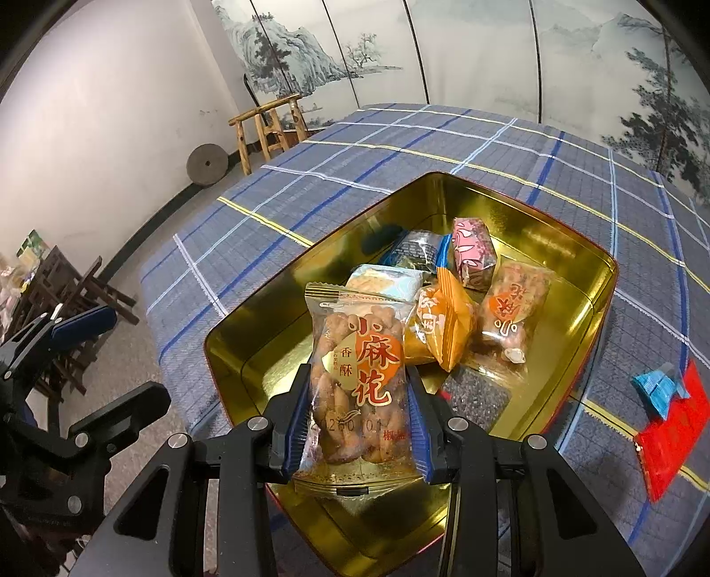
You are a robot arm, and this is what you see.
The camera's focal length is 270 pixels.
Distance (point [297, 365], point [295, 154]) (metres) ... 0.436
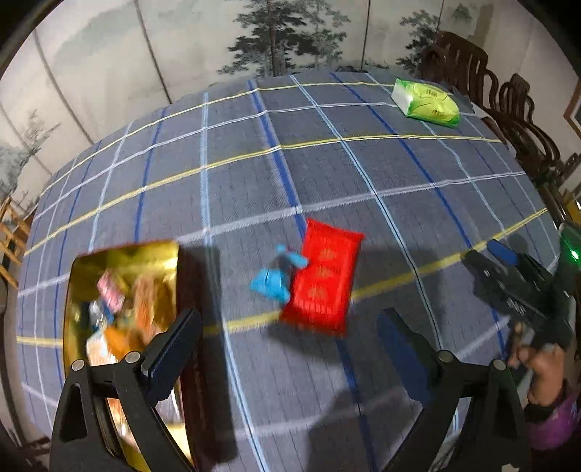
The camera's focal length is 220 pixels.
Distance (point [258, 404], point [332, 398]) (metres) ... 0.068
